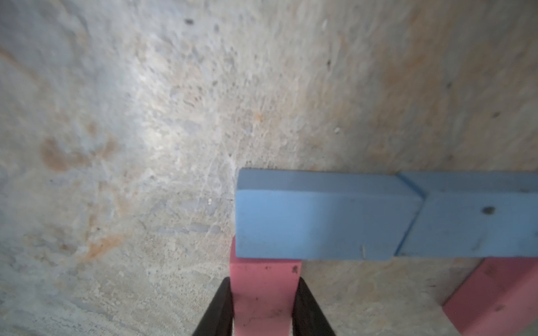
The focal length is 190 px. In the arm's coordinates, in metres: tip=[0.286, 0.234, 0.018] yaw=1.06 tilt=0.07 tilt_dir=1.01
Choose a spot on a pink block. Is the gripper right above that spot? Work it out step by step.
Pink block: at (264, 280)
Where the gripper would land: (262, 285)
Gap right in the picture ≈ 0.001 m
Gap up in the picture ≈ 0.019 m
Picture right, in the arm's axes = (cos(yaw), sin(yaw)) = (cos(1.06), sin(1.06)) = (0.489, 0.872)
Picture up, in the arm's axes = (-sin(yaw), cos(yaw)) = (-0.872, 0.489)
Move = gap right × picture right + gap up × picture up = 0.001 × (0.489, 0.872) + 0.019 × (-0.872, 0.489) = (-0.016, 0.010) m
New position = tip + move = (0.286, 0.234) + (-0.016, 0.010) = (0.270, 0.244) m
Length of the move = √((-0.016)² + 0.010²) = 0.019 m
Lined up (within 0.02 m)? 0.019 < 0.02, so yes
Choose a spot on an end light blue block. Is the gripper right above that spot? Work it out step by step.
End light blue block: at (477, 218)
Where the gripper would land: (262, 285)
Gap right in the picture ≈ 0.072 m
Gap up in the picture ≈ 0.047 m
Picture right, in the arm's axes = (cos(yaw), sin(yaw)) = (cos(1.06), sin(1.06)) = (0.489, 0.872)
Picture up, in the arm's axes = (-sin(yaw), cos(yaw)) = (-0.872, 0.489)
Move = gap right × picture right + gap up × picture up = 0.072 × (0.489, 0.872) + 0.047 × (-0.872, 0.489) = (-0.006, 0.086) m
New position = tip + move = (0.286, 0.234) + (-0.006, 0.086) = (0.280, 0.320) m
Length of the move = √((-0.006)² + 0.086²) = 0.086 m
Lined up (within 0.02 m)? 0.086 ≥ 0.02, so no
